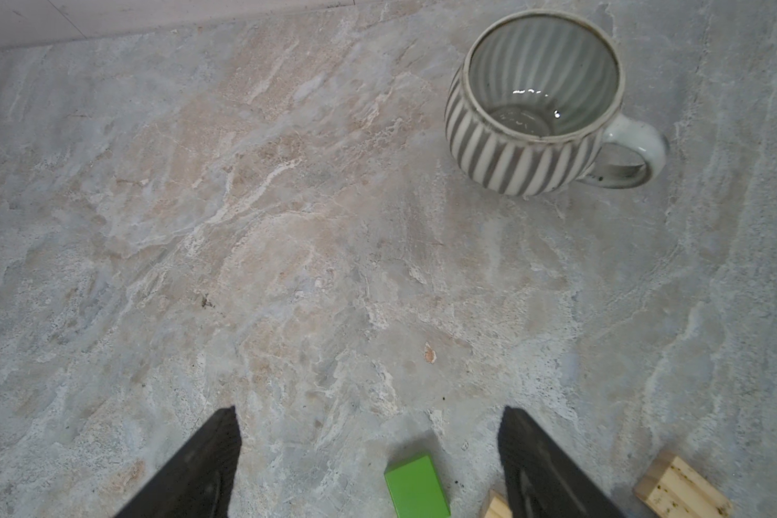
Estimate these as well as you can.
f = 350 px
Someone directly behind the camera, looking where it looks, wants to face the grey-and-white striped mug. Should they turn right or left?
A: right B: left
A
If a scanner moves across this frame left to right, which of the tan block near (682, 488) or the green block near (416, 488) gets scanned earlier?
A: the green block B: the tan block
A
If the tan block near (682, 488) swapped spots with whatever lies at the centre of the frame, would the tan block near (682, 488) head left or right?
A: right B: left
B
In normalised coordinates running from -1 at the left edge to +1 at the right edge, is the grey-and-white striped mug's horizontal coordinate negative or positive?
A: positive B: negative
A
